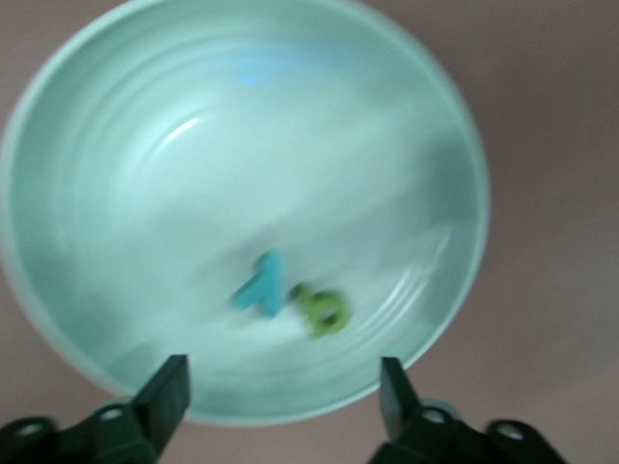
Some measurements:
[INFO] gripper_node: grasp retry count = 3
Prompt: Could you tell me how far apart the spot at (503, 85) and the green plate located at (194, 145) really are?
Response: About 14.0 cm apart.

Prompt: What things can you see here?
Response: A pale green dish, a small blue piece, a small green piece and two black gripper fingers.

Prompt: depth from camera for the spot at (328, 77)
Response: 14.9 cm.

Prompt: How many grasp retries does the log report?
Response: The log reports 3 grasp retries.

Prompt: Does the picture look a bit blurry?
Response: Yes, it does.

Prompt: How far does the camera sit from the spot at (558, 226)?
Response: Looks like 20.0 cm.

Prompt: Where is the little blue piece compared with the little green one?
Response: Just to the left of it, in the same dish.

